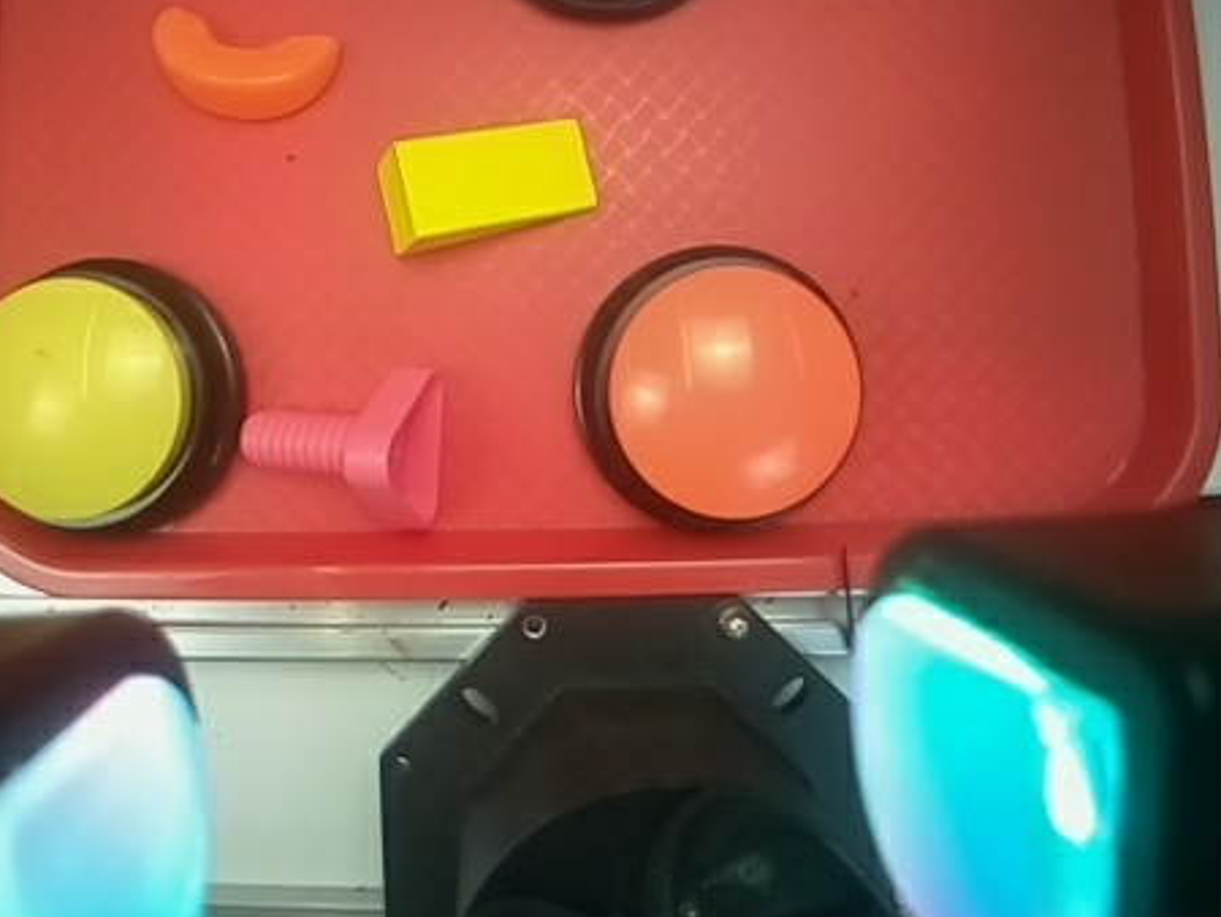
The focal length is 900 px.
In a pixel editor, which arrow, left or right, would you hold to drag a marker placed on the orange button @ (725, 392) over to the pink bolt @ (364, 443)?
left
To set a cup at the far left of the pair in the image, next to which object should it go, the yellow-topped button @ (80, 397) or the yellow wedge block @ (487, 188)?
the yellow-topped button
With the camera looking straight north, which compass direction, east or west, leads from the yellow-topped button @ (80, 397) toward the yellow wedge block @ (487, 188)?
east
